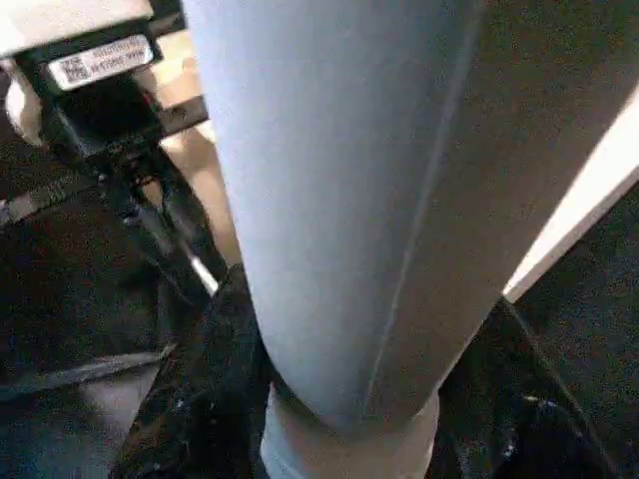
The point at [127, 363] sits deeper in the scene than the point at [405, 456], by 7.6 centimetres.
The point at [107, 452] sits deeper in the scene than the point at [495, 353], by 7.0 centimetres.
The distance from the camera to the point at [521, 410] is 6.9 centimetres.
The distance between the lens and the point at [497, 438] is 7.4 centimetres.
